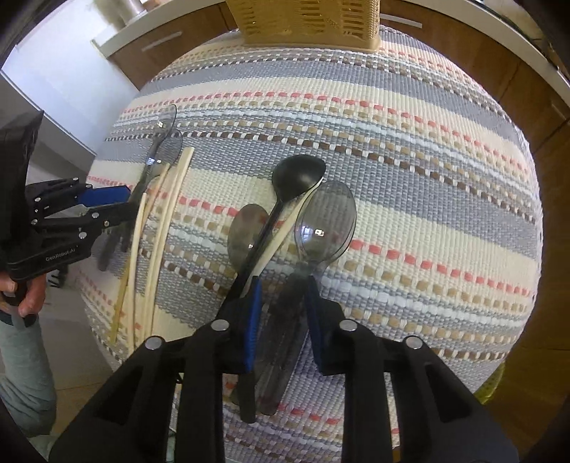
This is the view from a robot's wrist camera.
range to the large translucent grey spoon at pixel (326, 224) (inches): 5.2
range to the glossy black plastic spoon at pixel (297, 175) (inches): 5.7
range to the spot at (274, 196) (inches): 6.2
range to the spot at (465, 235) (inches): 4.7
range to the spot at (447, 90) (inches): 5.9
